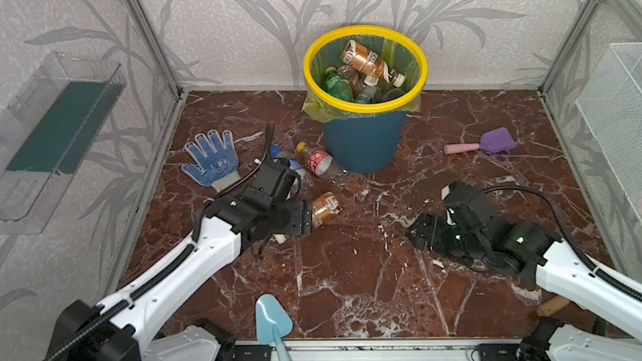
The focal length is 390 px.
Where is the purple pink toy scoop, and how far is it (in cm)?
(495, 141), 110.3 cm
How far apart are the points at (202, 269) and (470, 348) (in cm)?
57.8
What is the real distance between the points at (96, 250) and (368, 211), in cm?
63.6
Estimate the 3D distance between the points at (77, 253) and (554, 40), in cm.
134.7
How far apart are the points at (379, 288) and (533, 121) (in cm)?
68.4
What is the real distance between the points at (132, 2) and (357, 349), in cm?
98.1
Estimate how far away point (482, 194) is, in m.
0.617
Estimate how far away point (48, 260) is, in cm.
75.1
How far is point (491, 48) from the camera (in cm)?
118.3
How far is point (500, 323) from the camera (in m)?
0.809
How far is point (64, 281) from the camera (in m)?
0.795
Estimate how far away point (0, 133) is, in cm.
64.4
